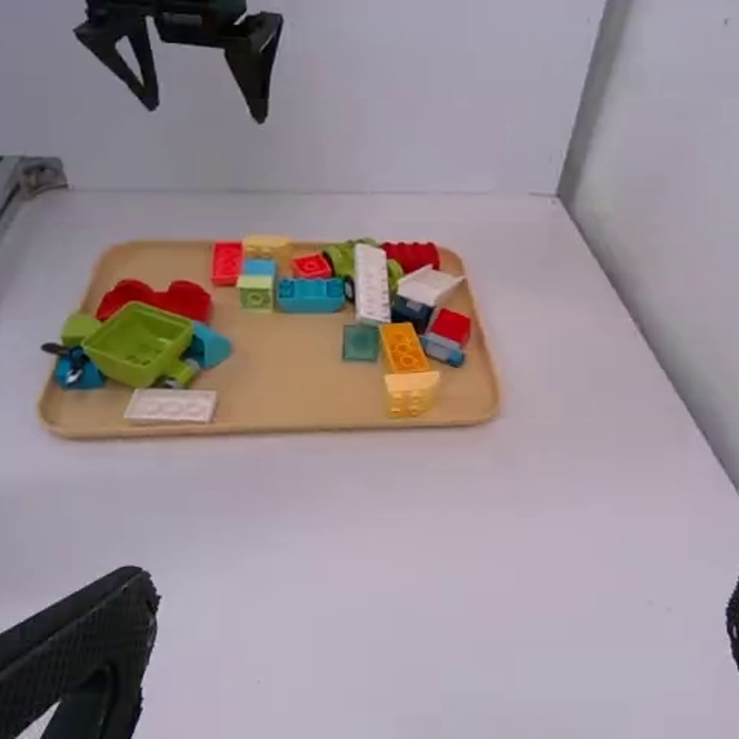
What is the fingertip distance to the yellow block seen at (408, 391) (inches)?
about 16.2 in

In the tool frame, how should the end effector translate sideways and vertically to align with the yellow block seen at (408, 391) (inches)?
1.3 in to the left; 6.3 in down

